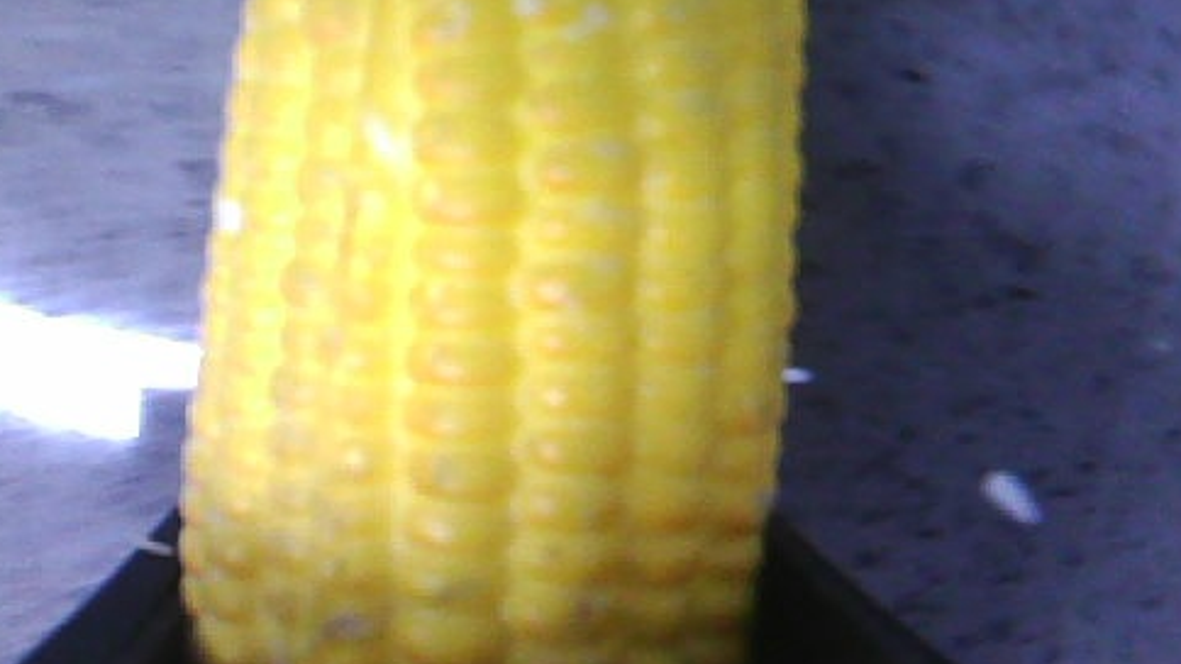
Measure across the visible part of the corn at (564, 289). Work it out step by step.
True size ≈ 4.5 cm
Endpoints: (209, 276), (792, 298)
Size in pixels = √((792 − 209)² + (298 − 276)²) = 583 px
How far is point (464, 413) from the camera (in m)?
0.080
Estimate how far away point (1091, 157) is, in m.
0.147
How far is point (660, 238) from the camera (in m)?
0.082
